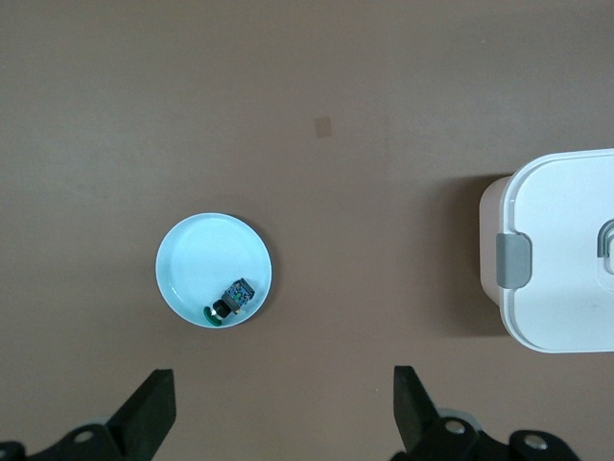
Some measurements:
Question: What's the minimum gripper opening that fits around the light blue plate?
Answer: From the image, the width of the light blue plate is estimated at 18.5cm.

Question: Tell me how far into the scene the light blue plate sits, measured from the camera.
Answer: The camera sees the light blue plate at a depth of 59.6cm.

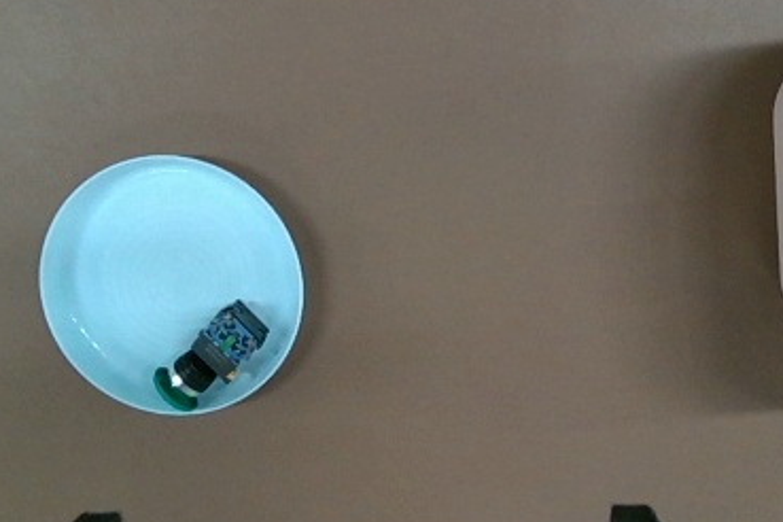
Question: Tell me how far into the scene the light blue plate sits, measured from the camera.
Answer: The camera sees the light blue plate at a depth of 57.7cm.

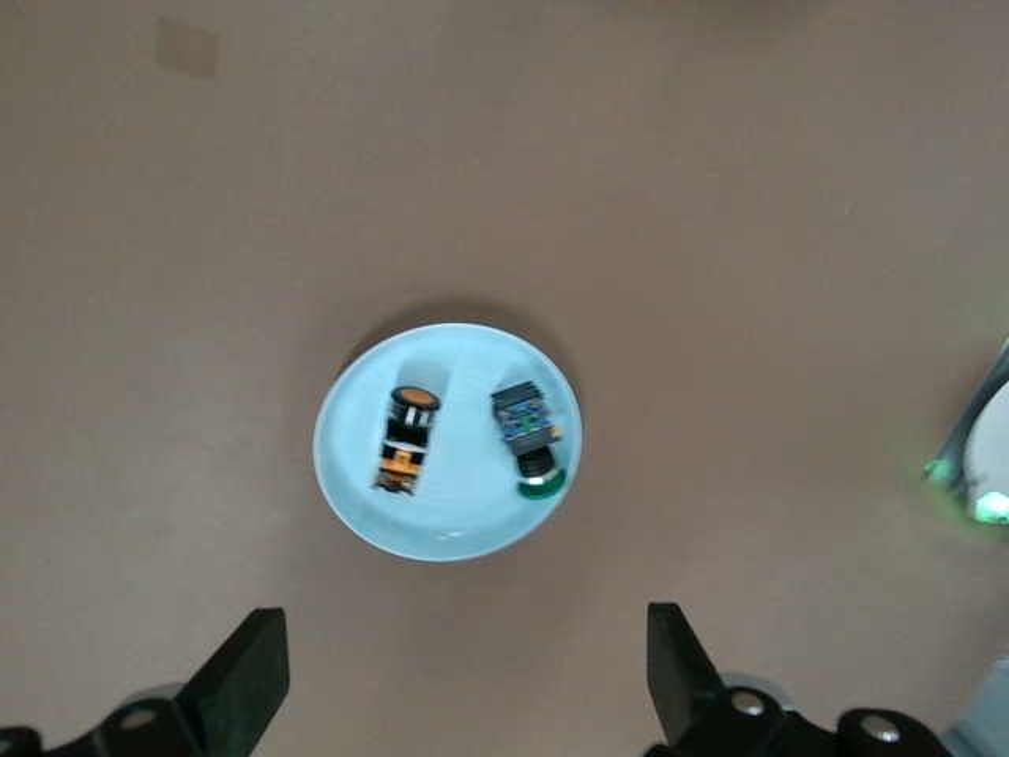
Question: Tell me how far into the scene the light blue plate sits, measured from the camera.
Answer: The camera sees the light blue plate at a depth of 46.5cm.

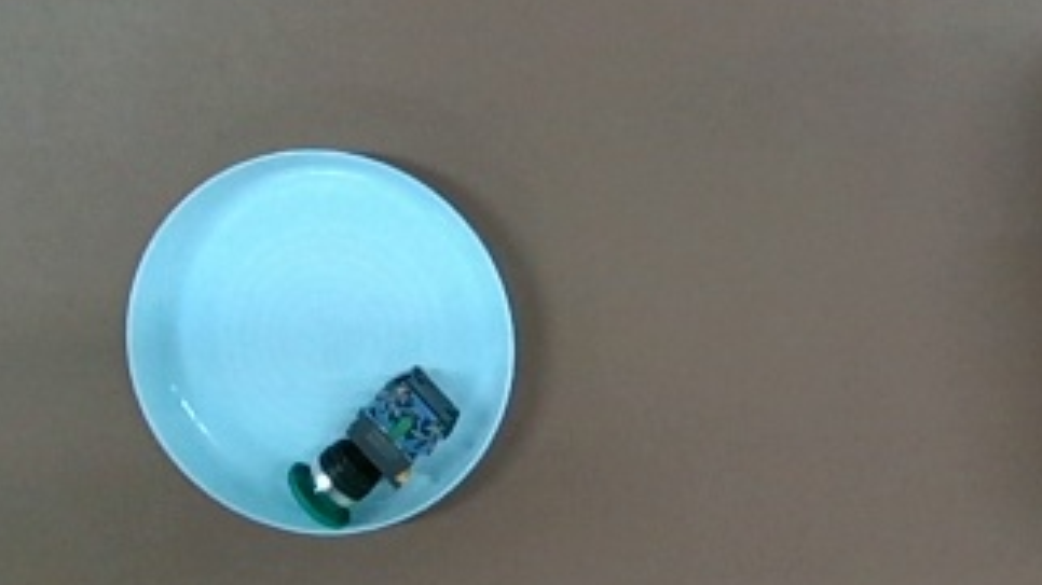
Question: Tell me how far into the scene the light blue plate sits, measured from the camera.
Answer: The camera sees the light blue plate at a depth of 60.1cm.

